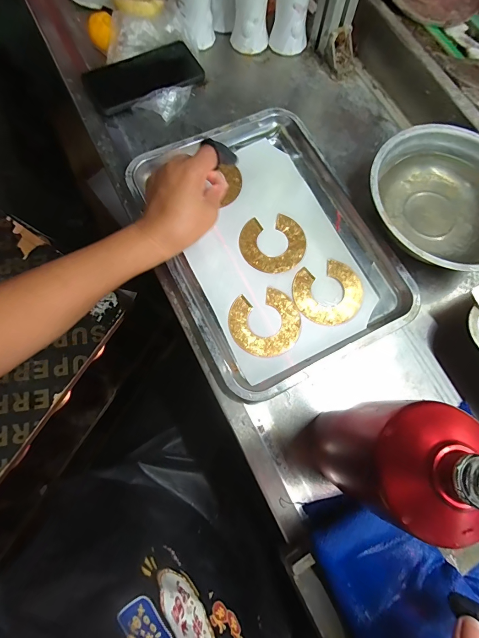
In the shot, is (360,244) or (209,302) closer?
(209,302)

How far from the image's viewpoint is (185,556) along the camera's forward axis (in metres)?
0.322

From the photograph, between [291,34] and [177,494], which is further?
[291,34]

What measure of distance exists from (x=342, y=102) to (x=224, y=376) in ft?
1.494

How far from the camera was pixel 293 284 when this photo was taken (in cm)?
39.4

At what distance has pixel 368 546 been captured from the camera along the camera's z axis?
0.955 feet

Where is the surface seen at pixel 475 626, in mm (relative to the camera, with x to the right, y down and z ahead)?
(158, 206, 213)

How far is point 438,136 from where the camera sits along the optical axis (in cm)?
41.6

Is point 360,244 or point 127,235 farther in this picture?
point 360,244

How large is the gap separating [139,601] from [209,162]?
14.57 inches

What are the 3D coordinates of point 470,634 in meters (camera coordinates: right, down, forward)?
(0.153, 0.210, 0.212)

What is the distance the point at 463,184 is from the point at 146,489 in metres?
0.567

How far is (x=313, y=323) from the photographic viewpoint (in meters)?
0.381

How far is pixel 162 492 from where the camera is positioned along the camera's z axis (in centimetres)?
40.5

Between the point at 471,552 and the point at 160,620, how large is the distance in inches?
11.99

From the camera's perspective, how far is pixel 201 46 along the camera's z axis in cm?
49.6

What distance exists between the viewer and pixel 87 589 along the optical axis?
7.90 inches

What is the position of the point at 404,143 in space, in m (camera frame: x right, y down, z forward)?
(0.213, -0.227, 0.413)

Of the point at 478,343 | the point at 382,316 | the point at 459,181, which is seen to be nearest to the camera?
the point at 478,343

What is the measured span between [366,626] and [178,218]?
16.09 inches

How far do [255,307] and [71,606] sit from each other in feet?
0.961

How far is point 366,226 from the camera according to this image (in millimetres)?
418

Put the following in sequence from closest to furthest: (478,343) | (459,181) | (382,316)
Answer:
(478,343), (382,316), (459,181)
